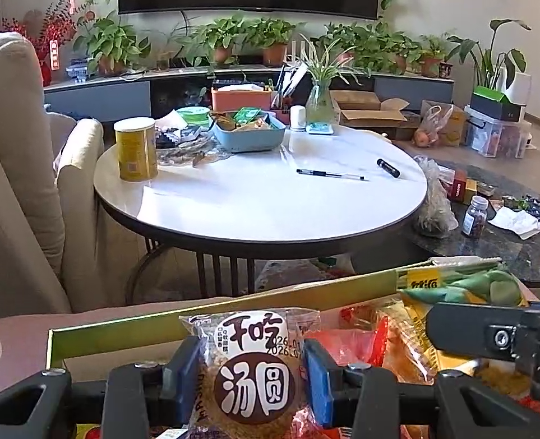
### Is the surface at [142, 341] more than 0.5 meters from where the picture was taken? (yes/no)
No.

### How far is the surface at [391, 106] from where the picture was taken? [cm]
233.2 centimeters.

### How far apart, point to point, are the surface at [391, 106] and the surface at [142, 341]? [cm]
235.6 centimeters.

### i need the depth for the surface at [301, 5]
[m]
2.296 meters.

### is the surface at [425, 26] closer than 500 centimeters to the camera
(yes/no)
Yes.

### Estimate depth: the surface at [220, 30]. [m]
2.120 meters.

